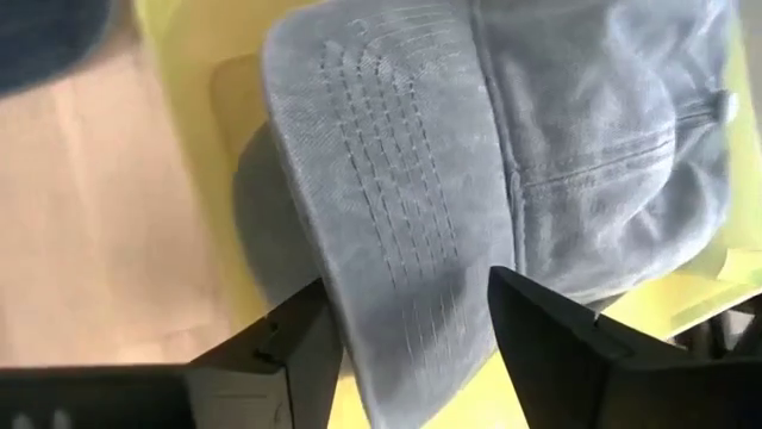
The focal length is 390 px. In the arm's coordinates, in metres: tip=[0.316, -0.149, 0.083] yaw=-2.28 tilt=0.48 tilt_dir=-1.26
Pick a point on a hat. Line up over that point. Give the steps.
Hat: pixel (51, 29)
Where the gripper would land: (426, 281)
Gap right in the picture ≈ -0.126 m
Gap up in the picture ≈ 0.090 m
Picture right, in the arm's axes = (cos(yaw), sin(yaw)) = (cos(-2.28), sin(-2.28)) = (-0.651, -0.759)
Picture up, in the arm's axes = (-sin(yaw), cos(yaw)) = (0.759, -0.651)
Move = gap right * picture right + gap up * picture up = -0.126 * (-0.651, -0.759) + 0.090 * (0.759, -0.651) = (0.150, 0.037) m
Target = tip + move = (0.316, -0.149) + (0.150, 0.037) = (0.466, -0.112) m
Length of the move = sqrt(0.150^2 + 0.037^2) = 0.154 m
Lined up already (within 0.02 m)? 0.154 >= 0.02, so no
